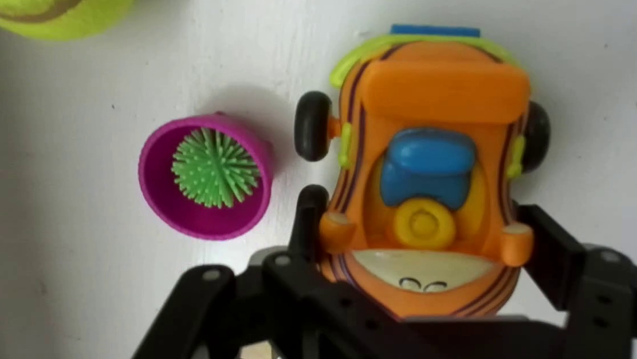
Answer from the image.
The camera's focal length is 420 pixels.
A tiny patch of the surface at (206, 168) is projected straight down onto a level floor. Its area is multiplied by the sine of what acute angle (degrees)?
79
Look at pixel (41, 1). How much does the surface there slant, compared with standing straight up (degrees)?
46
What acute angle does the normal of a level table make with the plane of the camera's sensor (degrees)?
64
